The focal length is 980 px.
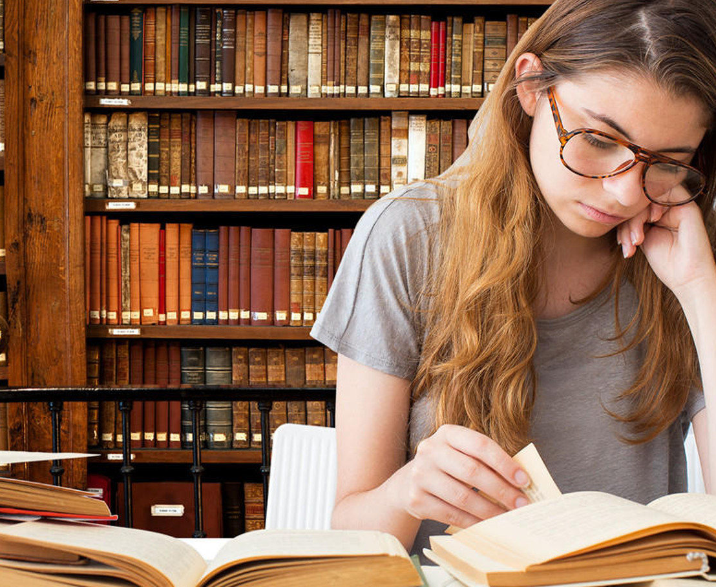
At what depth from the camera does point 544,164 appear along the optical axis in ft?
3.78

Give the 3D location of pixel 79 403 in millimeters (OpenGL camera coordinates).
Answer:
(-808, -317, -2930)

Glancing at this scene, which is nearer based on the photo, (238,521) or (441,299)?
(441,299)

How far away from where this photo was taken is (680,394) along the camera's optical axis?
126 centimetres

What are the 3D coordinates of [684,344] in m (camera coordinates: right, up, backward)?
(0.43, -0.07, -1.27)

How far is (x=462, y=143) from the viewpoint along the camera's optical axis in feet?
9.71

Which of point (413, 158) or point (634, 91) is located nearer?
point (634, 91)

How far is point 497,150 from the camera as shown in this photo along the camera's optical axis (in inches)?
49.2

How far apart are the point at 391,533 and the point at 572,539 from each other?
0.46m

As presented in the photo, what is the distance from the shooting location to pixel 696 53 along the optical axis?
108 cm

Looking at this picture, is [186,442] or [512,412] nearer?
[512,412]

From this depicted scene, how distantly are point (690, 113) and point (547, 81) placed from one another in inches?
6.6

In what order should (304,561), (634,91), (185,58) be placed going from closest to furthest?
(304,561) → (634,91) → (185,58)

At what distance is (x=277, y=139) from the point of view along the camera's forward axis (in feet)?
9.80

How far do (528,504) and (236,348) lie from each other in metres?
2.32

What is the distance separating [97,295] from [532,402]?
6.71ft

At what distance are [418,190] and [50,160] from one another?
1902 mm

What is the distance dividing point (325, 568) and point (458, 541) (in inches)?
3.9

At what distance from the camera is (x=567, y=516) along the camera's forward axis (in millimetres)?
674

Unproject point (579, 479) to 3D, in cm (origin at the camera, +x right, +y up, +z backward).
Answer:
(28, -23, -123)

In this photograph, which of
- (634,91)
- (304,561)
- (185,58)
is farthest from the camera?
(185,58)

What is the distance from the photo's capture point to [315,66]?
2.94 meters

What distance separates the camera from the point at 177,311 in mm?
3015
